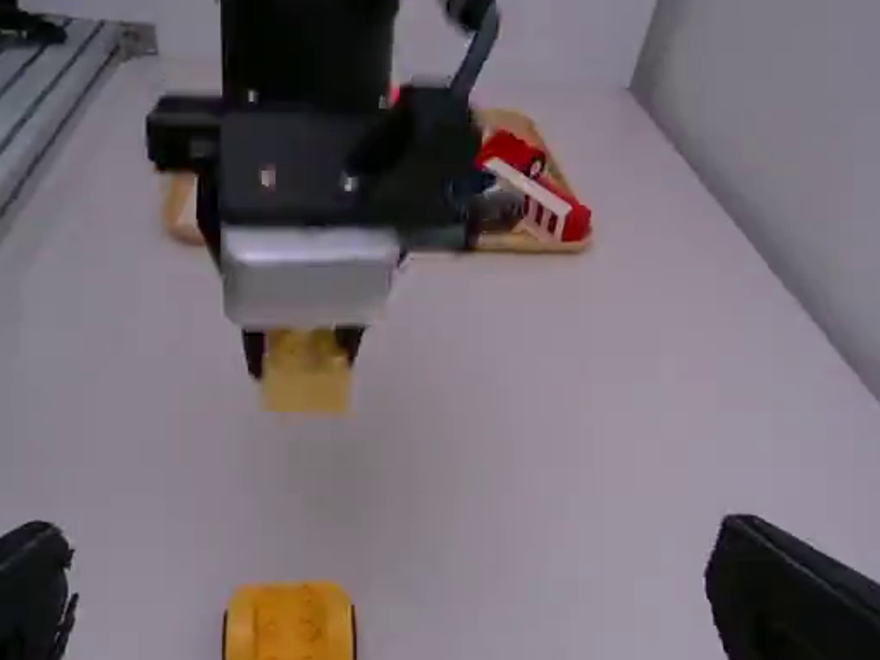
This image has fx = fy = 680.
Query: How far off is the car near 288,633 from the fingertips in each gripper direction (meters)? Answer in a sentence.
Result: I'd say 0.046 m to the left, 0.191 m down and 0.138 m forward.
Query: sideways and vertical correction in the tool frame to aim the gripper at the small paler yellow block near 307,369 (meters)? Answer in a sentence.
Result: Aligning the claw with the small paler yellow block near 307,369 in the gripper's own frame takes 0.031 m to the left and 0.057 m down.
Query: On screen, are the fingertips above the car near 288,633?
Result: Yes.
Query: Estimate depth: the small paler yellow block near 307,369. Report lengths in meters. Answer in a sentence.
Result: The camera is 0.252 m from the small paler yellow block near 307,369.
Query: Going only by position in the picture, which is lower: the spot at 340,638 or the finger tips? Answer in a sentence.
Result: In the picture, the spot at 340,638 appears lower than the finger tips.
